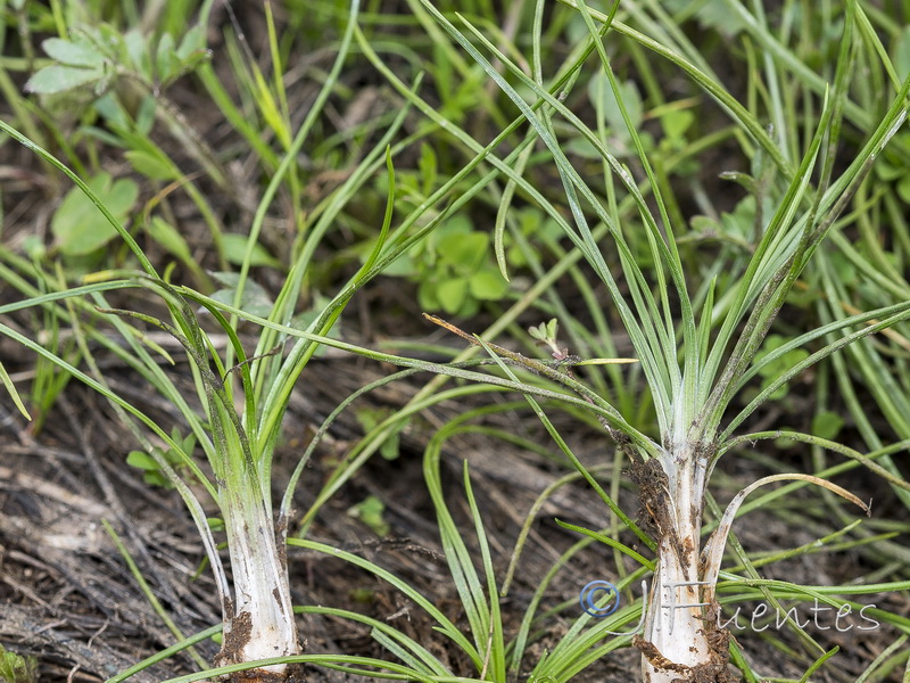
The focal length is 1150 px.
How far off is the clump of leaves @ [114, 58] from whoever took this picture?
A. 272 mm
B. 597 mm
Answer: A
